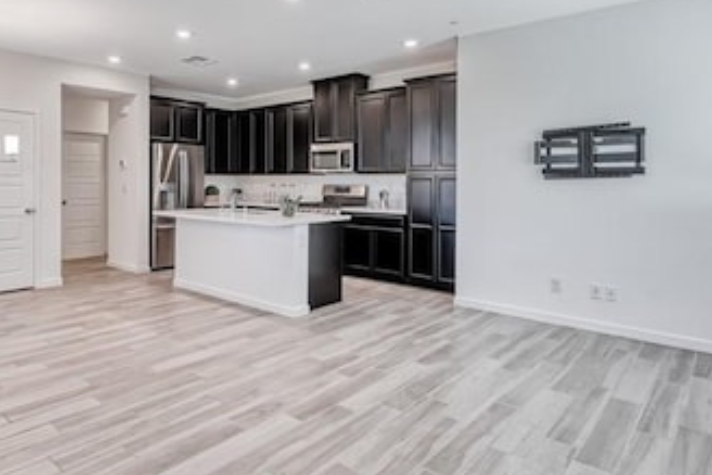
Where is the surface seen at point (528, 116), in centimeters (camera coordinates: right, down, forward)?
(153, -116, 497)

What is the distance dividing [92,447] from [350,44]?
4.42m

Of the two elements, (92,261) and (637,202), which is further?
(92,261)

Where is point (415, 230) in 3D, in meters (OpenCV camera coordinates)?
(0.65, -0.12, 6.48)

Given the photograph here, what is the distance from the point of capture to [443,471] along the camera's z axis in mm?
2506

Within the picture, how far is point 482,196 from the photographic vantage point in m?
5.31

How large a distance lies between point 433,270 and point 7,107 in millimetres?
5260

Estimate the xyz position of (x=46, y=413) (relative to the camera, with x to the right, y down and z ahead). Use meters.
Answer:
(-1.74, 0.97, 2.70)

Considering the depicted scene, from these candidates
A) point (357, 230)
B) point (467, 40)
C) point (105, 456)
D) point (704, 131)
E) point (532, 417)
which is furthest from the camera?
point (357, 230)

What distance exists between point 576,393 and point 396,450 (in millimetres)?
1430

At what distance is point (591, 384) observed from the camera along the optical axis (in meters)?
3.67

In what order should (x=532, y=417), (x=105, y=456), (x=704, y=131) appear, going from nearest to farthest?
(x=105, y=456) → (x=532, y=417) → (x=704, y=131)

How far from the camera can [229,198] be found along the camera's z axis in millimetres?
8503

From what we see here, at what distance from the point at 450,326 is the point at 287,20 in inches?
122

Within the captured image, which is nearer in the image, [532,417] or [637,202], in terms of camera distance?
[532,417]

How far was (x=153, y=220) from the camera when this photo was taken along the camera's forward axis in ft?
22.8

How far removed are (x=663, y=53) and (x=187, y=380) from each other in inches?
172

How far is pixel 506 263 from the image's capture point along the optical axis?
5.27m

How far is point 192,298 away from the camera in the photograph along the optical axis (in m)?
5.49

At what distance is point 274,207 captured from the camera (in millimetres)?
8136

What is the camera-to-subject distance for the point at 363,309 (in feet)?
17.5

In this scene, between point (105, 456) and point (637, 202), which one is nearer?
point (105, 456)

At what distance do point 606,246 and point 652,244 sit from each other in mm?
316
